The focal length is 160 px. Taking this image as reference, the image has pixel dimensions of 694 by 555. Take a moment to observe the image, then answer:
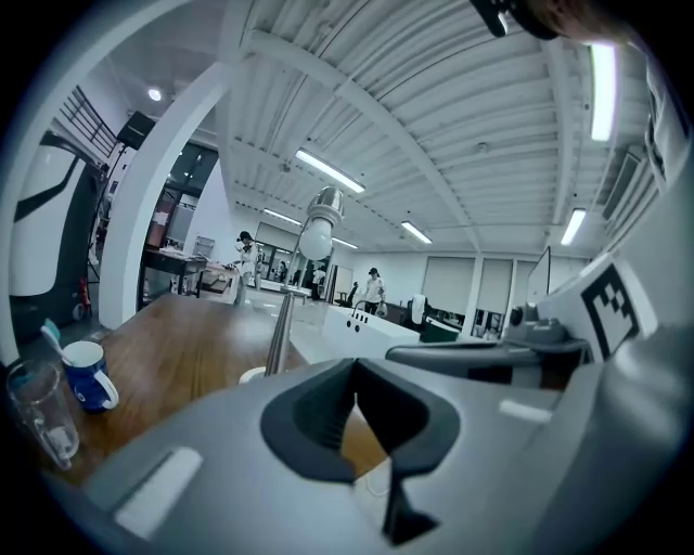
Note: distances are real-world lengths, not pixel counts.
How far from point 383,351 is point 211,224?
6.324 metres

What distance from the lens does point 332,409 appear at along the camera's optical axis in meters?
0.072

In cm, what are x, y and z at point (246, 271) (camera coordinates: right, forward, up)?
(-193.3, 273.8, 11.3)

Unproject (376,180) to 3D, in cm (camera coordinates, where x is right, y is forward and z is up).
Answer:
(45.1, 257.1, 168.7)

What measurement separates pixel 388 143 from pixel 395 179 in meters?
0.742

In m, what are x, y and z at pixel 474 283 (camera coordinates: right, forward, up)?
(3.127, 3.565, -0.149)

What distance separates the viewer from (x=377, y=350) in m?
1.811

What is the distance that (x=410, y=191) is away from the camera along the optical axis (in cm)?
261.9

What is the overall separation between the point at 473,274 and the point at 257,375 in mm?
4734

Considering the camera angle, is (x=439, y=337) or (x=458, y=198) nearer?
(x=458, y=198)

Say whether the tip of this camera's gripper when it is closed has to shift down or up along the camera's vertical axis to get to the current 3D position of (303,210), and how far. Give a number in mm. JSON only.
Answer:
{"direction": "up", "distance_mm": 2067}

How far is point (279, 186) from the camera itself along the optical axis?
3413 millimetres

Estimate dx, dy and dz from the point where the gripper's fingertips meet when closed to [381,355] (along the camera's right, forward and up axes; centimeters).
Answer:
(34.2, 165.3, -84.1)

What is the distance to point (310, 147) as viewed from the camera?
2.054 m

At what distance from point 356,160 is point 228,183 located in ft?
10.412

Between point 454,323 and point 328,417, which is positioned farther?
point 454,323

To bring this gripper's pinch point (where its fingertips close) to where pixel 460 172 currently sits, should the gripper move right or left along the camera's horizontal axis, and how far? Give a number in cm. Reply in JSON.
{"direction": "right", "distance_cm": 152.5}

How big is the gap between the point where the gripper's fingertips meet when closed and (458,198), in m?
3.242

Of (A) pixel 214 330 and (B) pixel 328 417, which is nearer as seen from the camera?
(B) pixel 328 417

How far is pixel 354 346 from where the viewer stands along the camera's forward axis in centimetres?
210.9

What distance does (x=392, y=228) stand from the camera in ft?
13.950

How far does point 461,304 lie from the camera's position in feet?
12.237

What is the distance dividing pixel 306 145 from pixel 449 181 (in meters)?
2.223

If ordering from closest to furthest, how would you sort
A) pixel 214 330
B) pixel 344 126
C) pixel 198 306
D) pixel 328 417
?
1. pixel 328 417
2. pixel 214 330
3. pixel 198 306
4. pixel 344 126

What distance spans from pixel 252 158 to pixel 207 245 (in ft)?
12.994

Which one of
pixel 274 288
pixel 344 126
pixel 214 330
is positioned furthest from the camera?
pixel 274 288

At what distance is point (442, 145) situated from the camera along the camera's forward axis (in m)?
1.491
